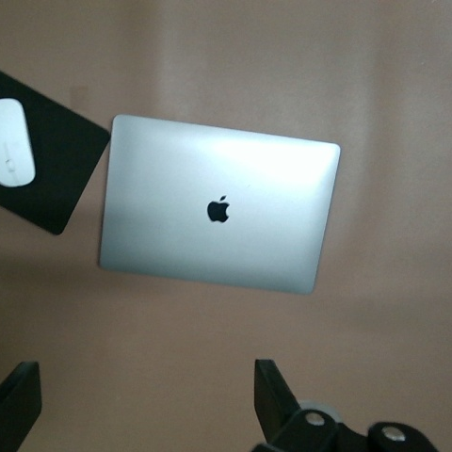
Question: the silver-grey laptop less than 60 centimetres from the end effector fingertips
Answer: yes

